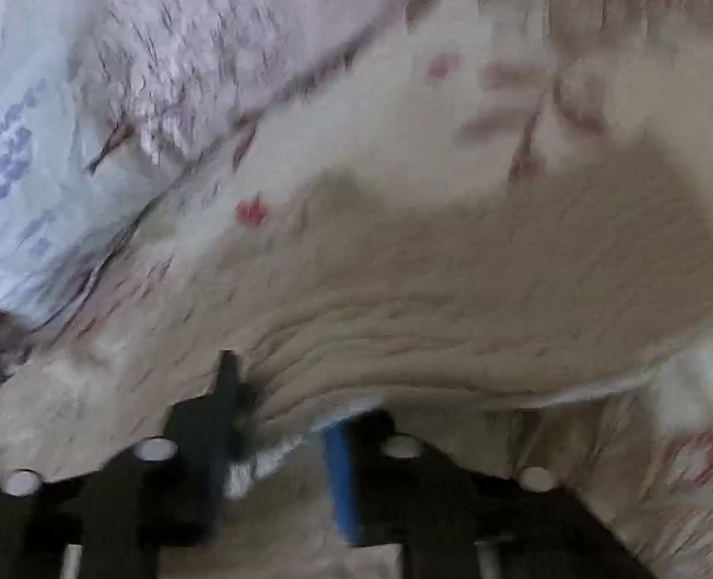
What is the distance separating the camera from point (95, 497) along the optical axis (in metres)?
0.061

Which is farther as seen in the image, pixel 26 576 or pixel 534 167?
pixel 534 167

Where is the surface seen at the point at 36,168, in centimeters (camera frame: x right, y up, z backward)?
(-16.4, 6.1, -18.3)

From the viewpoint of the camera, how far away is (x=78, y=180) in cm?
20.0

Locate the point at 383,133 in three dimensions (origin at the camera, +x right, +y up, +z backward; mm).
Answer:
(14, 71, -198)

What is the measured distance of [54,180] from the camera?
19.2cm

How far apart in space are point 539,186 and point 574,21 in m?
0.101

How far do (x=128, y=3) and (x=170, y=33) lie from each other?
0.084 ft

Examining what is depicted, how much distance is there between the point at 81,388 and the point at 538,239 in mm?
235

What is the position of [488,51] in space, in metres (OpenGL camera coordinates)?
(0.068, 0.111, -0.189)

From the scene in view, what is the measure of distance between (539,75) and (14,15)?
238 mm

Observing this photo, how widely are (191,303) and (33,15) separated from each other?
0.515ft

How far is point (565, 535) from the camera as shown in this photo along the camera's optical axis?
0.064 m

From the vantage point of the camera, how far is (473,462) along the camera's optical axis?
0.412 ft

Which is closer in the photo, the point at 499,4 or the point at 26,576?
the point at 26,576

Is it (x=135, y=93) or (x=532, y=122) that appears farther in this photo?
(x=135, y=93)

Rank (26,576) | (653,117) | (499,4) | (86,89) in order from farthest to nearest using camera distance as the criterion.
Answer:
(499,4)
(86,89)
(653,117)
(26,576)

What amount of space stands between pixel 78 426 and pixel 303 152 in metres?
0.193

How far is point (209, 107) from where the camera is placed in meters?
0.211

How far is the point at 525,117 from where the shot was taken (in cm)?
16.8

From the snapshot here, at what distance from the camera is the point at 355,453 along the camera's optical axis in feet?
0.278

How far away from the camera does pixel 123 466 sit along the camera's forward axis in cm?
7.0

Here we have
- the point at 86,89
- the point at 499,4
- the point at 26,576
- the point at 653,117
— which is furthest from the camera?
the point at 499,4
